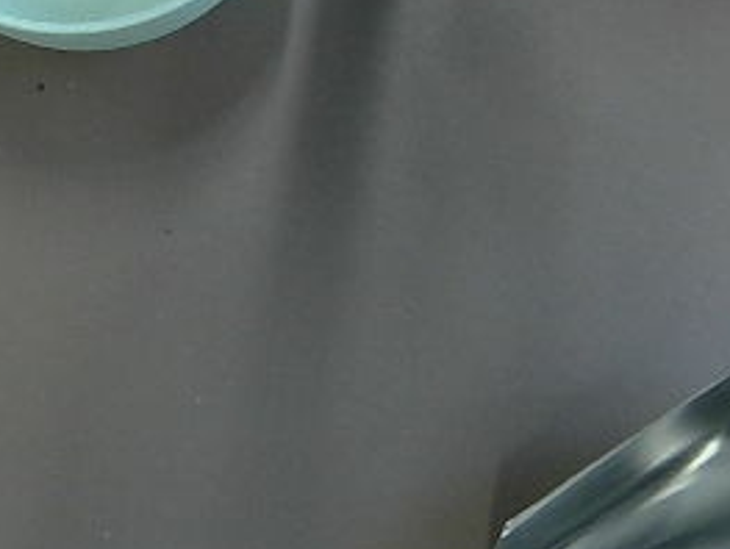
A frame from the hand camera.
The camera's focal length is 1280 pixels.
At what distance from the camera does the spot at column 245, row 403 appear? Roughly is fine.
0.40 meters from the camera.

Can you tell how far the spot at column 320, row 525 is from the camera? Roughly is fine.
The camera is 0.39 meters from the spot at column 320, row 525.

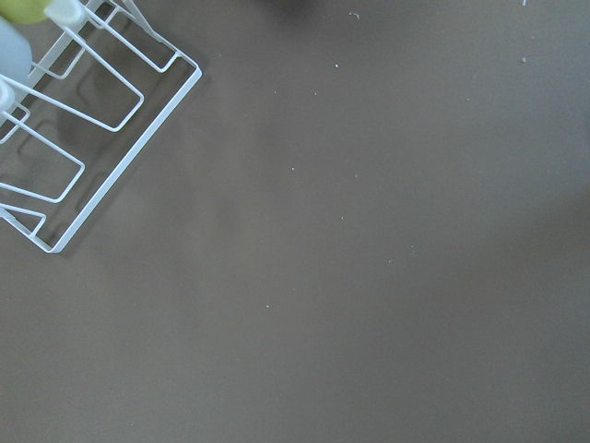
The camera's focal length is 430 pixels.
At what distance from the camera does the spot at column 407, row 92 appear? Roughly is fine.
0.41 meters from the camera.

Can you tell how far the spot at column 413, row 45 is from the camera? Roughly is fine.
The camera is 0.42 meters from the spot at column 413, row 45.

